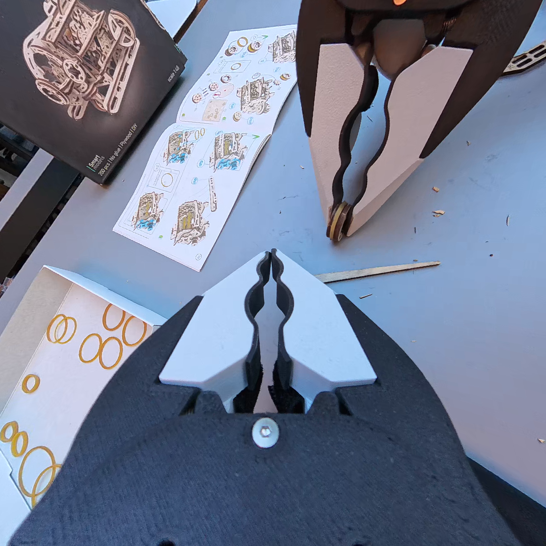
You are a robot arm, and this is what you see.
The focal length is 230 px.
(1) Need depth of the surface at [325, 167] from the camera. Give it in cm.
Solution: 14.4 cm.
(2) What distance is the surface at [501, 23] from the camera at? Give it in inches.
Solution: 3.4 in.
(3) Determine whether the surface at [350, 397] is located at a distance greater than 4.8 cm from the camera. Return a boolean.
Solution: True
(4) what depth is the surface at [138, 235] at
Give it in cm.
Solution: 24.7 cm.
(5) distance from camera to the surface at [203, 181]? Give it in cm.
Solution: 23.6 cm.
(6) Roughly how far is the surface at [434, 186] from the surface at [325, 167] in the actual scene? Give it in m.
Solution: 0.085 m.
